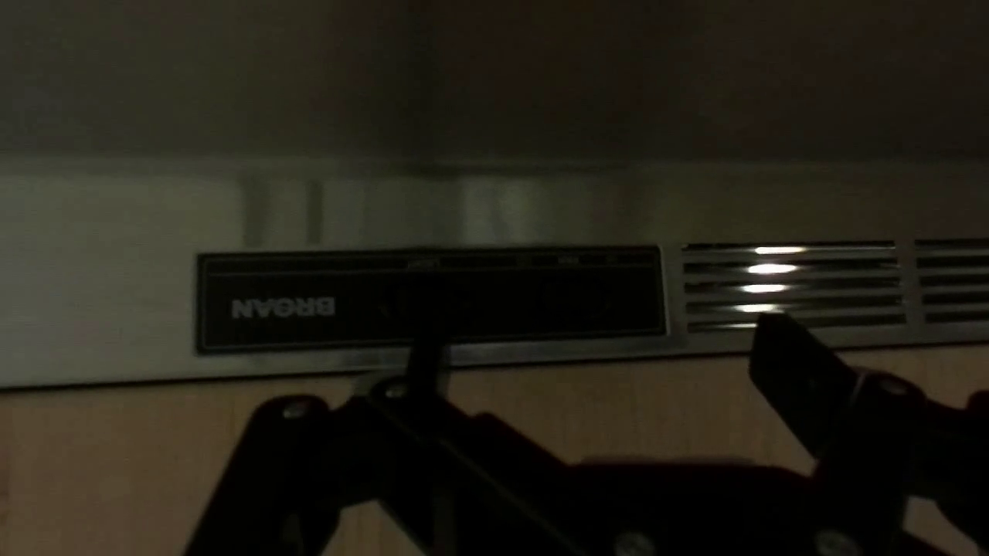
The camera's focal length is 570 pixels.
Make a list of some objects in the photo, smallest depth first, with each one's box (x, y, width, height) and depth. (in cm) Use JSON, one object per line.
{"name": "light wood cabinet", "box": [0, 346, 989, 210], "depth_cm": 16.0}
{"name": "stainless steel range hood", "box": [0, 163, 989, 224], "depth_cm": 16.1}

